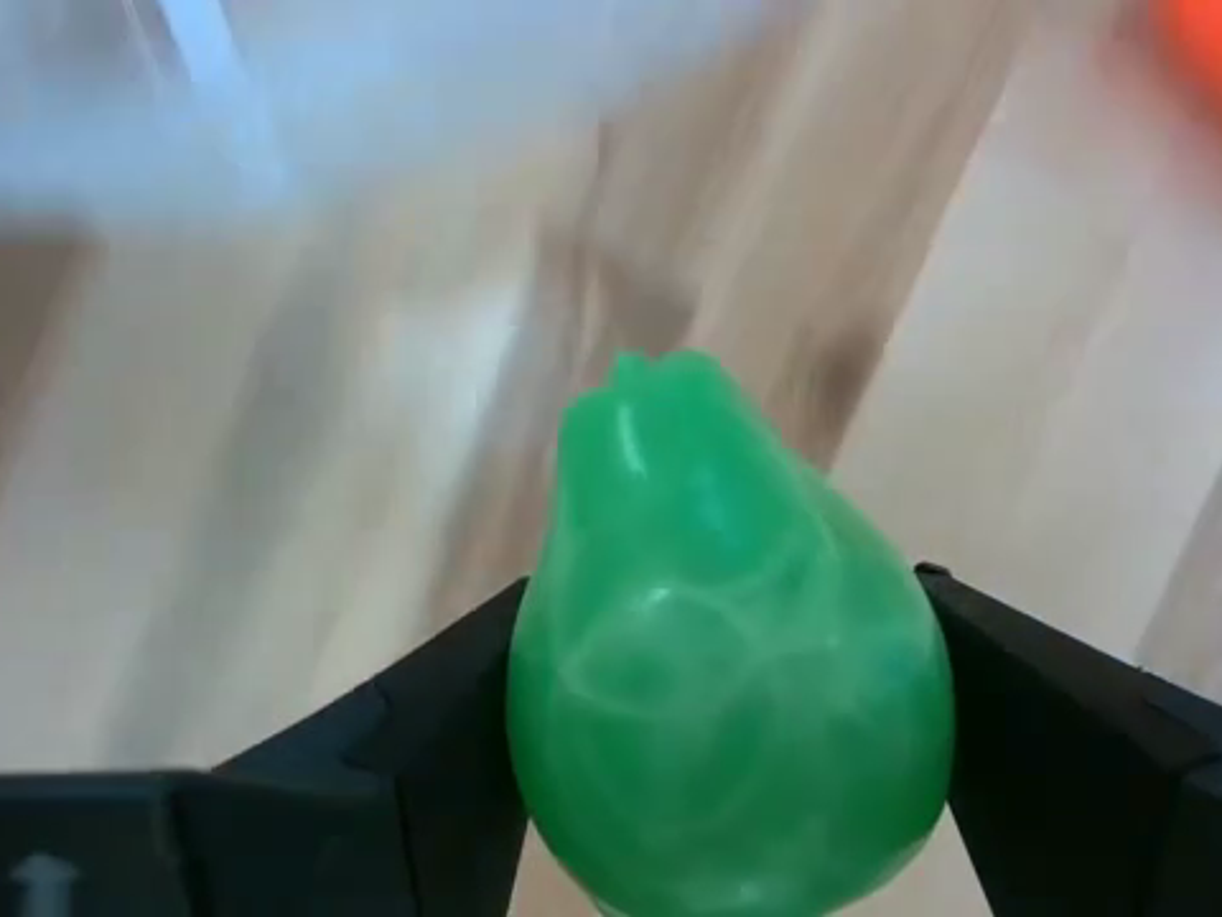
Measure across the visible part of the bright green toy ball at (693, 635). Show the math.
True size ≈ 4.3 cm
Endpoints: (515, 635), (940, 635)
Apparent size = 940 − 515 = 425 px
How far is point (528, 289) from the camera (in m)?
0.191
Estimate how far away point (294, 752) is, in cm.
6.2
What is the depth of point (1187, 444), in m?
0.198
